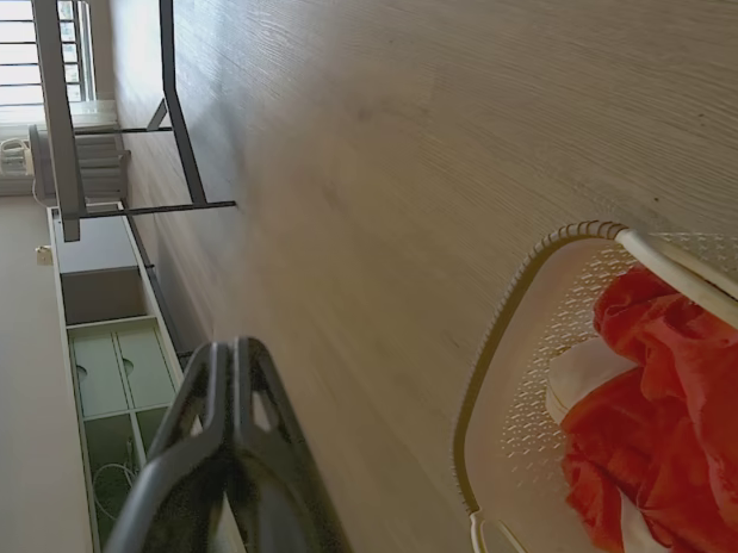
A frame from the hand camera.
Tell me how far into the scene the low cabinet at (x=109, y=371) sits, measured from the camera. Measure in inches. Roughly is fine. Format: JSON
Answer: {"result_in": 68}
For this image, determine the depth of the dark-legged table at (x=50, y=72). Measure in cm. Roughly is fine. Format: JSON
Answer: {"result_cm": 119}
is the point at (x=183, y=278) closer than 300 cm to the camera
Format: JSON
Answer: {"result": true}
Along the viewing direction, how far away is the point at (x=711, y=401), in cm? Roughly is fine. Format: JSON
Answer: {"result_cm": 40}
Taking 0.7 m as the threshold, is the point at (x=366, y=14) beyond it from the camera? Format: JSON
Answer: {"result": true}
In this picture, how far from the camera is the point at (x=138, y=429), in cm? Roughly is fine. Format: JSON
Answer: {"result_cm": 165}
